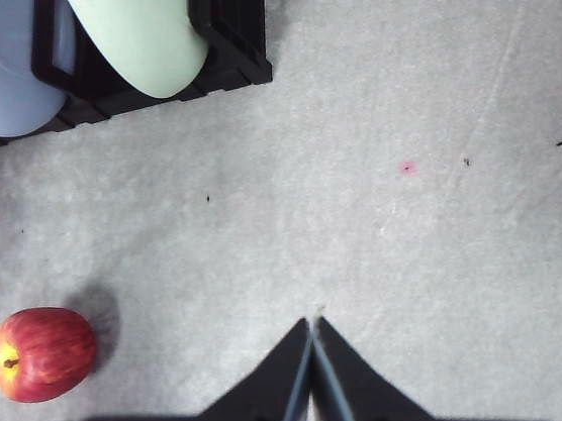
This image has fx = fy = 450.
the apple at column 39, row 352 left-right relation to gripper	left
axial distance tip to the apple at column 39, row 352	0.170 metres
